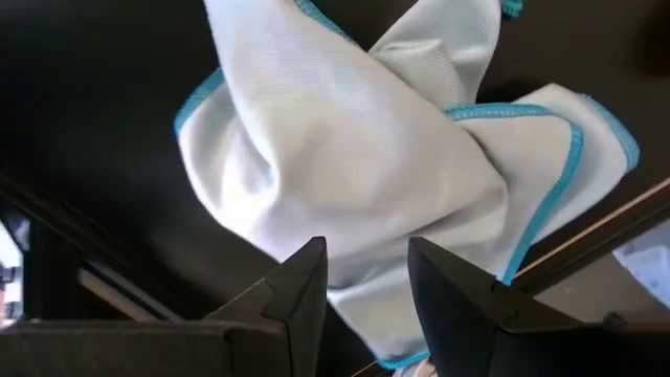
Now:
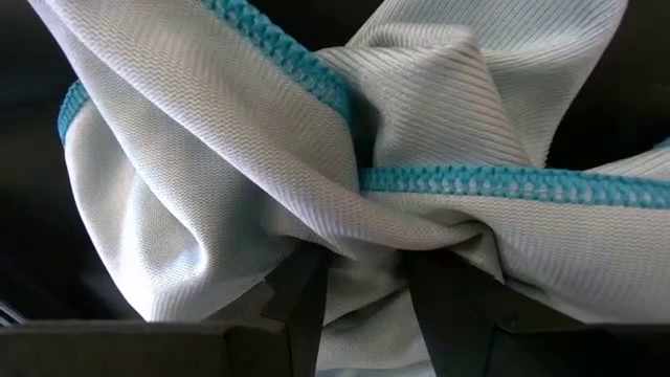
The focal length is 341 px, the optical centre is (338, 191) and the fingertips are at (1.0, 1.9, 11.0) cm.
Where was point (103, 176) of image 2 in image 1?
[209, 147]
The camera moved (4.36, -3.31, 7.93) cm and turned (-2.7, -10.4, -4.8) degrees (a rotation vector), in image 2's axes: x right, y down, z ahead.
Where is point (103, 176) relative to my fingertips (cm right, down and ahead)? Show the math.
Same point in image 1: (209, 147)
Lens distortion: small
With the camera's turn undone = (209, 147) rotated by (2.7, 10.4, 4.8) degrees = (280, 125)
Shift in x = 280 − 103 = 177 px
Pixels from centre = 280 − 338 = -58 px
Depth = (focal length × move right − pixels from centre × move ahead) ÷ shift = (341 × 4.36 − (-58) × 7.93) ÷ 177 = (1486.76 − (-459.94)) ÷ 177 = 1946.7 ÷ 177 = 11.0 cm
Right of the camera = (x − centre x) × depth ÷ focal length = (103 − 338) × 11.0 ÷ 341 = -7.6 cm
Down from the camera = (y − centre y) × depth ÷ focal length = (176 − 191) × 11.0 ÷ 341 = -0.5 cm
Offset = (right, down, depth) − fingertips = (-7.6, -0.5, 11.0) − (1.0, 1.9, 11.0) = (-8.6, -2.4, 0.0) cm
Would the fingertips close on that exact spot? no
